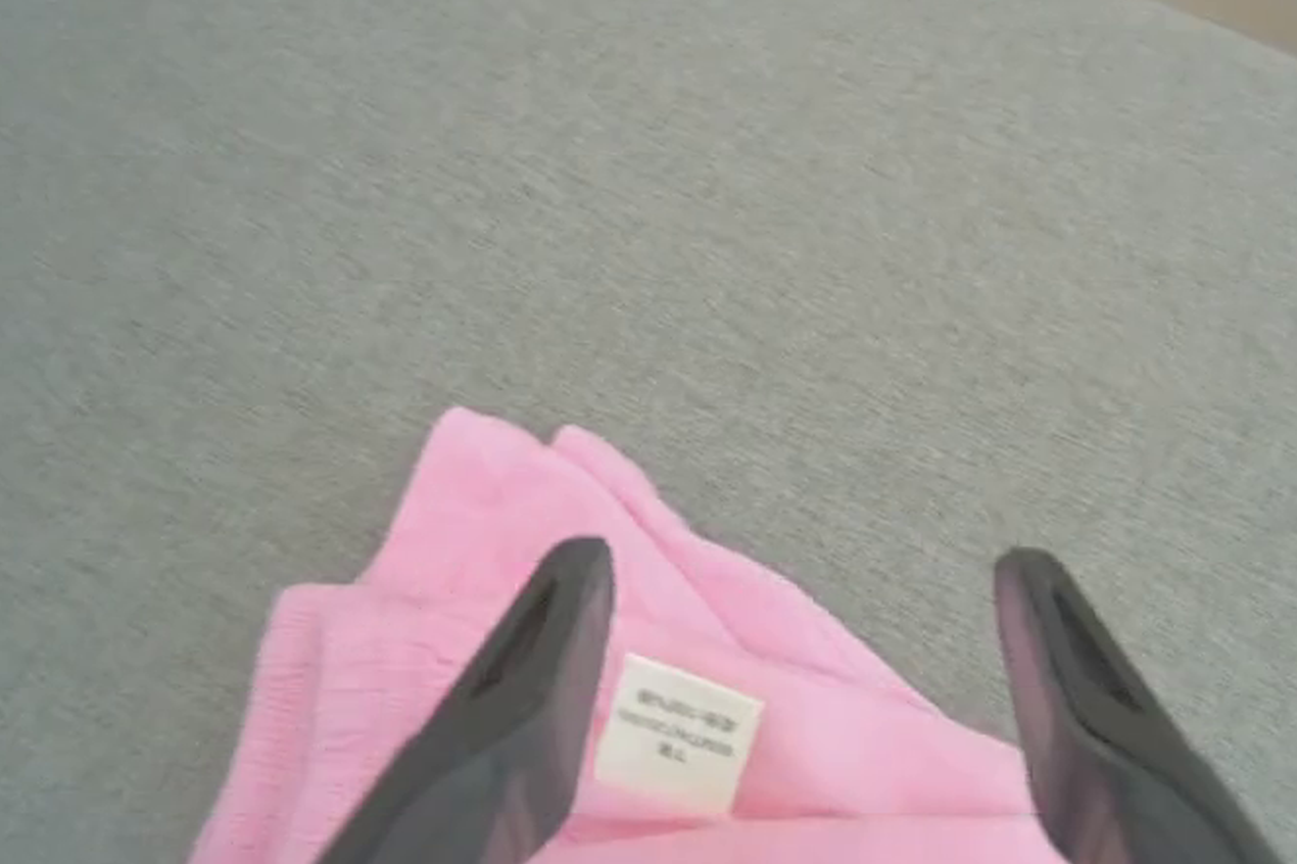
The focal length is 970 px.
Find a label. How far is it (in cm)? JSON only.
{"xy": [676, 733], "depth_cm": 18.2}
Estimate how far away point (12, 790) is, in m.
0.201
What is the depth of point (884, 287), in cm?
25.0
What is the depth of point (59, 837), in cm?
19.8
